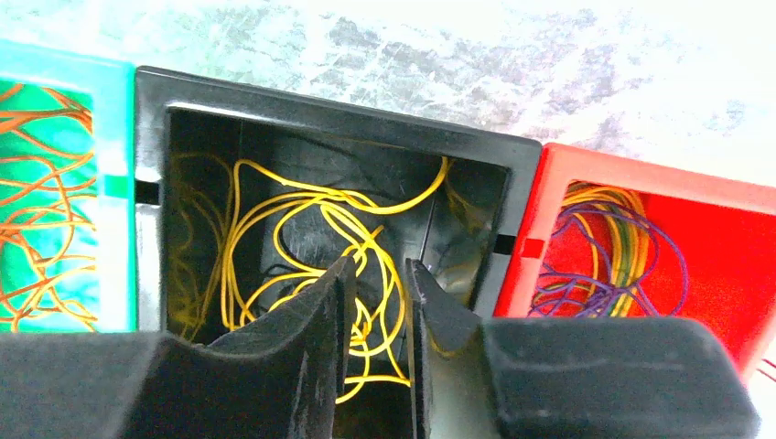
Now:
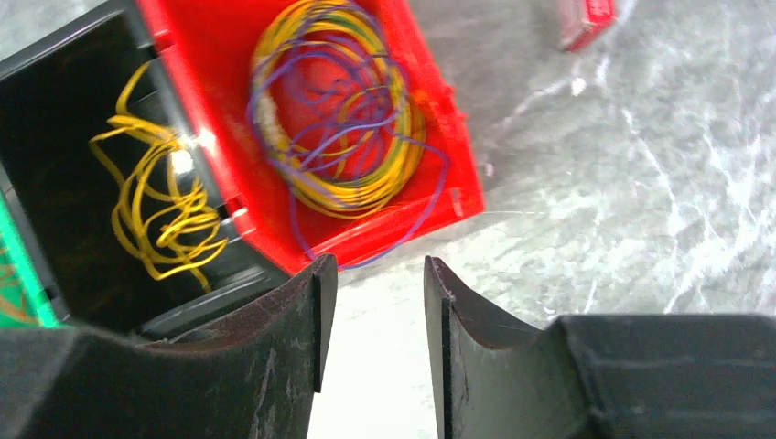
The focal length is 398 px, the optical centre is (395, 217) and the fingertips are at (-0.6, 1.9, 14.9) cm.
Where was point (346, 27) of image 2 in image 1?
[618, 232]
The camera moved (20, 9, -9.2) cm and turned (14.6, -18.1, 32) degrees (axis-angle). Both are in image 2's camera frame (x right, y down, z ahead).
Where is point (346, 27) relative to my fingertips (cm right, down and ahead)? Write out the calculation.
Same point in image 1: (618, 232)
Lens distortion: small
Corrected for the turn = (618, 232) rotated by (-14.6, 18.1, -32) degrees = (815, 151)
Parallax in x = 815 - 346 = 469 px
Pixels from centre = 815 - 395 = 420 px
Depth = (focal length * move right - pixels from centre * move ahead) / parallax = (398 * 20 - 420 * (-9.2)) / 469 = (7960 - (-3864)) / 469 = 11824 / 469 = 25.2 cm
Right of the camera = (x - centre x) * depth / focal length = (346 - 395) * 25.2 / 398 = -3.1 cm
Down from the camera = (y - centre y) * depth / focal length = (27 - 217) * 25.2 / 398 = -12.0 cm
Offset = (right, down, depth) - fingertips = (-3.1, -12.0, 25.2) - (-0.6, 1.9, 14.9) = (-2.5, -13.9, 10.3) cm
Is that point where the fingertips would close? no
